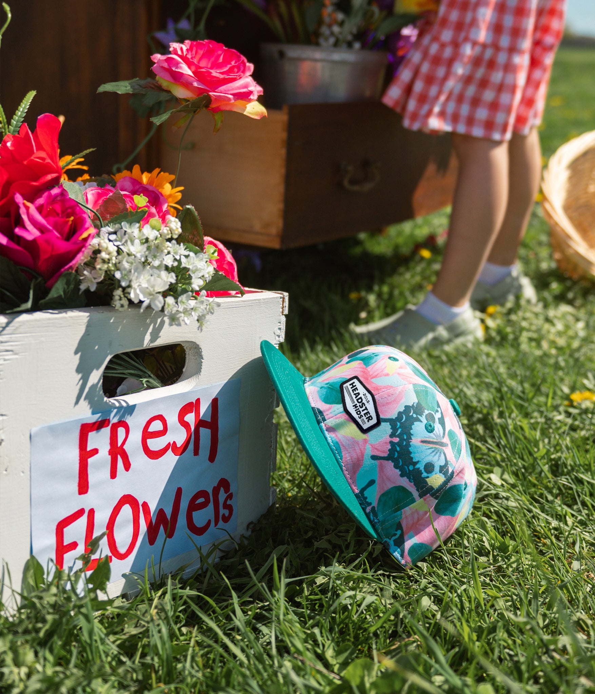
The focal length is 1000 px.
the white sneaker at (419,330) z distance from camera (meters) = 1.38
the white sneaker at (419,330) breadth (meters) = 0.06
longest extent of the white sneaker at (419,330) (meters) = 0.17
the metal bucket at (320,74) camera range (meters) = 1.32
